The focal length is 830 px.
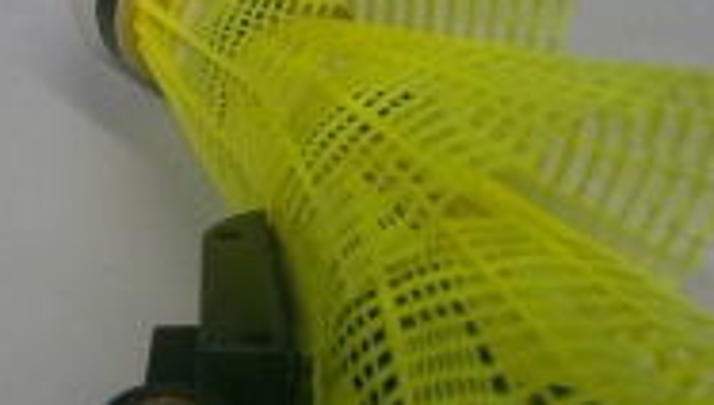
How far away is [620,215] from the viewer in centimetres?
13.6

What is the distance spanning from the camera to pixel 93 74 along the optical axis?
0.154m

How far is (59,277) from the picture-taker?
0.417ft

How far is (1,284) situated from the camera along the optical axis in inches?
4.93

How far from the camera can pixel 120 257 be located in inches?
5.15

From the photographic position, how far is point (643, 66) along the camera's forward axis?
0.164 m

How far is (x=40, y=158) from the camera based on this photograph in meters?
0.141

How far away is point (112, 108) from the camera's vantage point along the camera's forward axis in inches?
5.89

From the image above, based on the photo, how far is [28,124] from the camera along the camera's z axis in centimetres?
14.5
